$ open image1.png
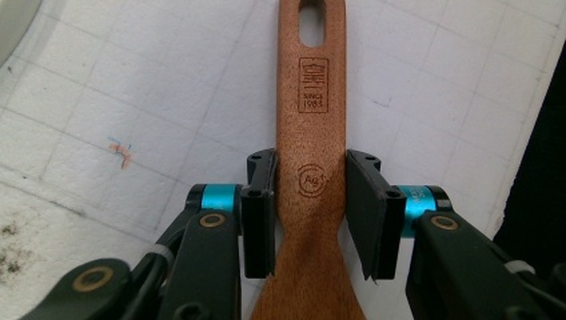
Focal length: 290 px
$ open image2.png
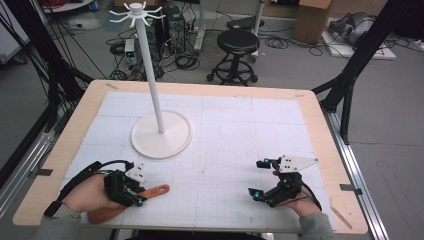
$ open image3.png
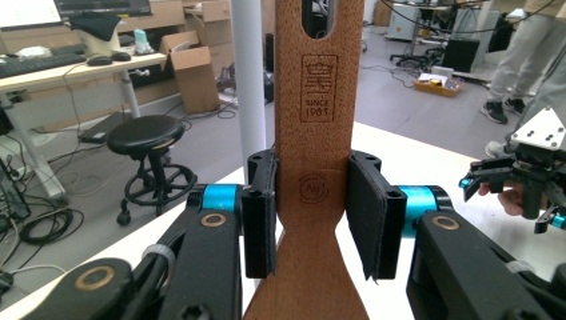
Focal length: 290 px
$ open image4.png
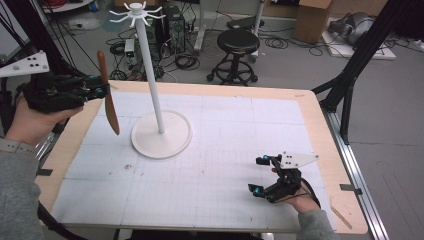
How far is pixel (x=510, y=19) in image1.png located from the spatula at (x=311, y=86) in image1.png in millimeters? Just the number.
96
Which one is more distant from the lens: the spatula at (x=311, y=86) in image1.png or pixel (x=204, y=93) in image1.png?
pixel (x=204, y=93) in image1.png
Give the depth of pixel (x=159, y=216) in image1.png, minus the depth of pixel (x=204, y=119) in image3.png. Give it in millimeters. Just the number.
-2263
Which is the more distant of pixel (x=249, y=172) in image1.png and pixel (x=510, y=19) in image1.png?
pixel (x=510, y=19) in image1.png
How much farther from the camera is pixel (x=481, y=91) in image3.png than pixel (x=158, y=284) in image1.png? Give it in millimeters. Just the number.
2905
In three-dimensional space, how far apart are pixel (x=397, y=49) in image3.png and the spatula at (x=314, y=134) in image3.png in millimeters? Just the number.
5049
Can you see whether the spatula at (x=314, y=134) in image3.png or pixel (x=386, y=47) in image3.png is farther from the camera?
pixel (x=386, y=47) in image3.png
